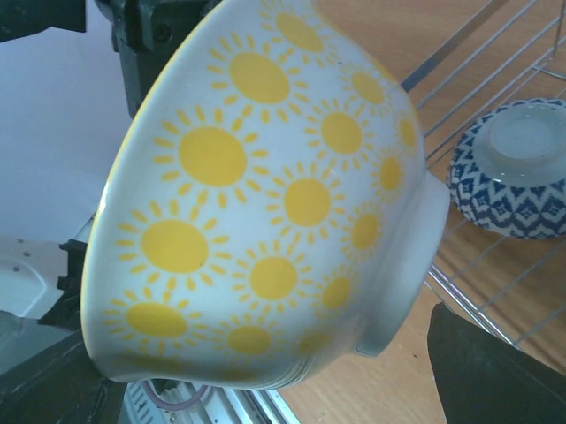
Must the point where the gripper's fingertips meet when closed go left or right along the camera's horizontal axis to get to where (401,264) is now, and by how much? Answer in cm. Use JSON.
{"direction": "right", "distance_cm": 3.0}

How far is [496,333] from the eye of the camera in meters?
0.266

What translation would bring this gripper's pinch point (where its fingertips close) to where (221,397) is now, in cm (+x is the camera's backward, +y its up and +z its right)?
(-27.1, -16.6, -6.3)

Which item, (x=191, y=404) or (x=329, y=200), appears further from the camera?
(x=191, y=404)

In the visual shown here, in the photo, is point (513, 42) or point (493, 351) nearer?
point (493, 351)

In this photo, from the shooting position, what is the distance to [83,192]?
0.656m

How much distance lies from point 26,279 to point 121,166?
1.099ft

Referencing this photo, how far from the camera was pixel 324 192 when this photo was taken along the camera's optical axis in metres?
0.072

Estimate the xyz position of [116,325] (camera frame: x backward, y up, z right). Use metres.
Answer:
(-0.069, -0.023, -0.033)

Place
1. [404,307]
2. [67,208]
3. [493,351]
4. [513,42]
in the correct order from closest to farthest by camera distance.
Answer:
[493,351]
[404,307]
[513,42]
[67,208]

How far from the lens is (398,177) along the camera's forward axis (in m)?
0.081

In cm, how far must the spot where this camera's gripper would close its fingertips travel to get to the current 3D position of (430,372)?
24.1

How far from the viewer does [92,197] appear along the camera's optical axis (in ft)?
2.201

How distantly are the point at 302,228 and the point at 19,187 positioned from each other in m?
0.690

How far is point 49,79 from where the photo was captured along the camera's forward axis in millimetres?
536

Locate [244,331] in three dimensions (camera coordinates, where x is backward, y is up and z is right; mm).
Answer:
(-72, -25, -7)

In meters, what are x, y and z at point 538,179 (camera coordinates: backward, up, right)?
(-0.232, 0.020, 0.174)

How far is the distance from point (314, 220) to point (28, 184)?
2.257 feet

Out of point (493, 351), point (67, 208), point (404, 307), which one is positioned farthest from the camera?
point (67, 208)

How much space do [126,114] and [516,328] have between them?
644 millimetres

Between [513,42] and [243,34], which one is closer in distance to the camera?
[243,34]

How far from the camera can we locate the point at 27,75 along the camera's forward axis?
1.703 feet

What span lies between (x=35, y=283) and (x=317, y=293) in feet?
1.129

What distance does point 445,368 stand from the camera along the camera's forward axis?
8.6 cm

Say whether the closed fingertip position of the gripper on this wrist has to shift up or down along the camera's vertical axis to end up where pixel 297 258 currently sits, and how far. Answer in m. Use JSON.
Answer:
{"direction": "up", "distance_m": 0.024}

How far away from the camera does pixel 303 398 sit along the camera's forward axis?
0.324 meters

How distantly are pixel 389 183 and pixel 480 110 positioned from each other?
1.108 feet
